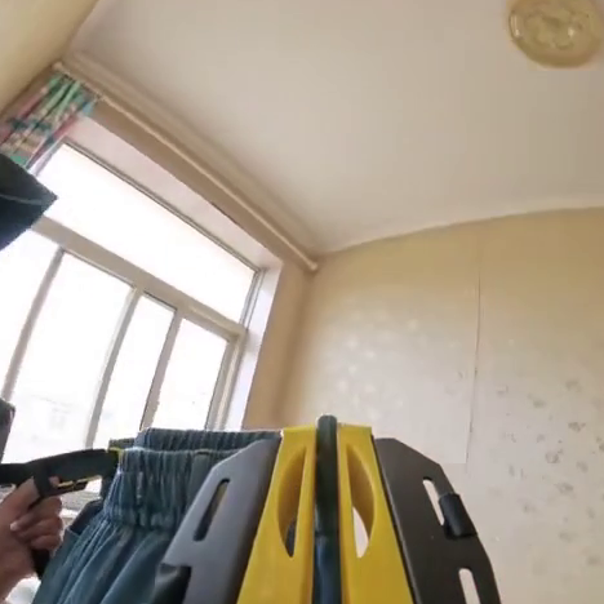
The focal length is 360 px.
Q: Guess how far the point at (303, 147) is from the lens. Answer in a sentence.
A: The point at (303, 147) has a depth from the camera of 2.30 meters.
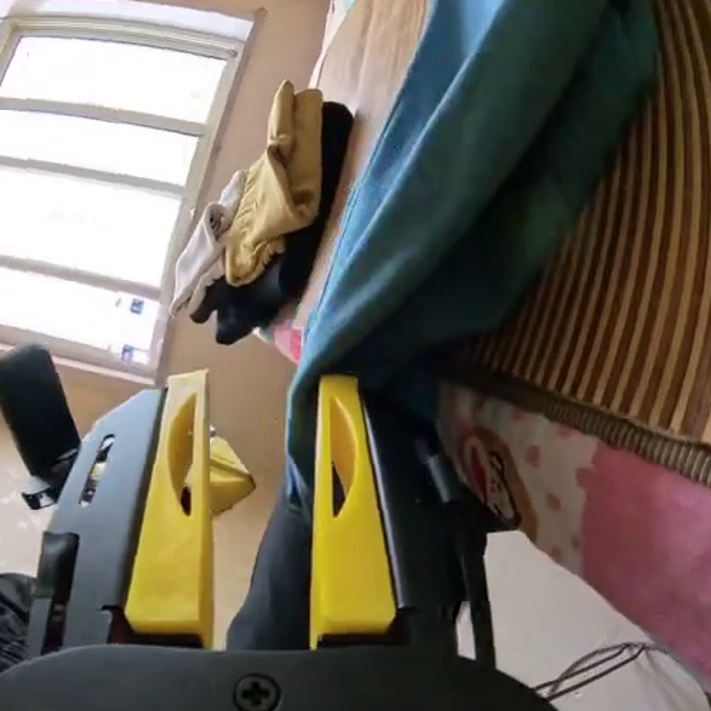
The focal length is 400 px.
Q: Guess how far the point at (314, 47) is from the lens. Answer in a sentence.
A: The point at (314, 47) has a depth from the camera of 1.53 meters.
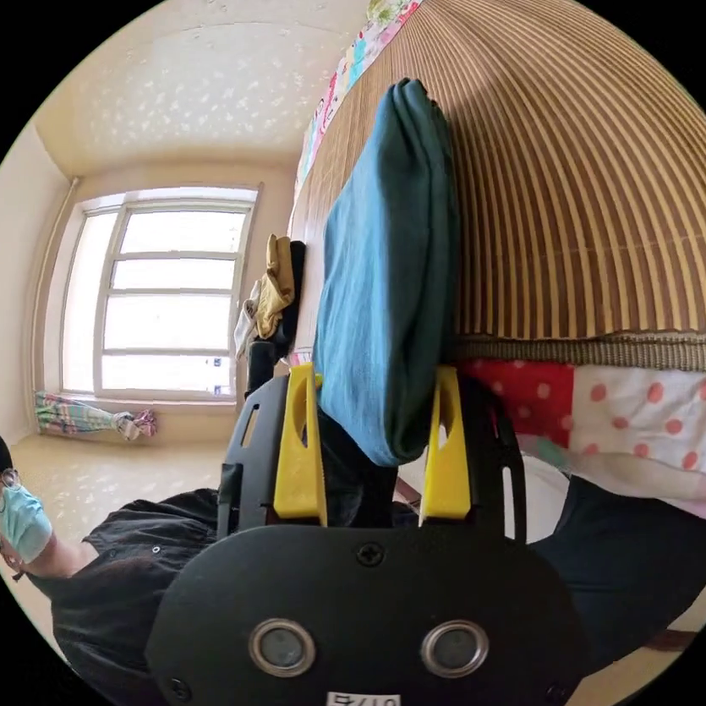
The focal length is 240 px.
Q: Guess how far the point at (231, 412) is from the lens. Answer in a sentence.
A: The point at (231, 412) has a depth from the camera of 1.62 meters.
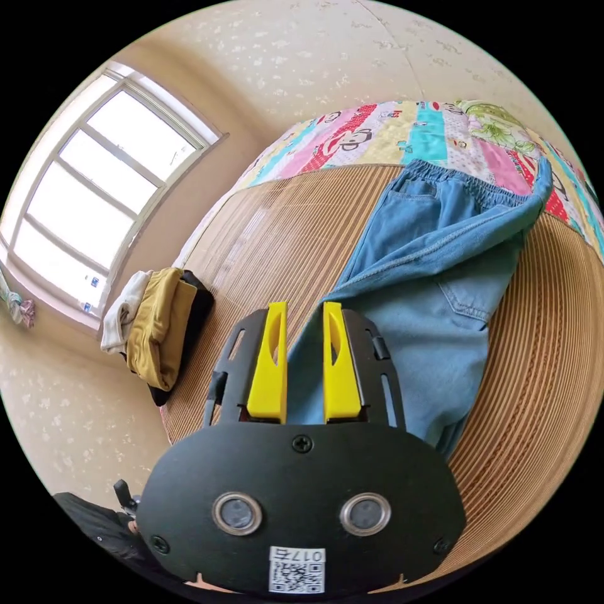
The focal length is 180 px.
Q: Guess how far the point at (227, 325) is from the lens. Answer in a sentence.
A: The point at (227, 325) has a depth from the camera of 0.31 meters.
